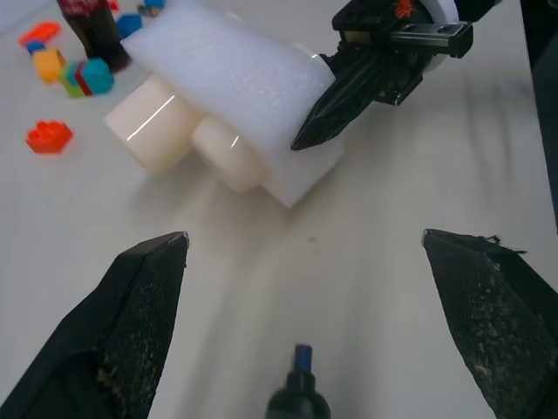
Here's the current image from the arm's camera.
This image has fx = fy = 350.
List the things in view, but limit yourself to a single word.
Foam

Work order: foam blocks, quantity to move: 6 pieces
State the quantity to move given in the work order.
The work order gives a quantity of 6 pieces to move.

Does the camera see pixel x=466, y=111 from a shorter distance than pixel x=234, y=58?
No.

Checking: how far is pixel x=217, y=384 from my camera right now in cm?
20.2 cm.

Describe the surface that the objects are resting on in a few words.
A smooth white tabletop

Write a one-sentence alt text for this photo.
A robot gripper with black fingers holds a white foam block above a white table, with small colourful pieces in the background.

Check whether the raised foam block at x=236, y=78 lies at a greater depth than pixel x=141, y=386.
Yes.

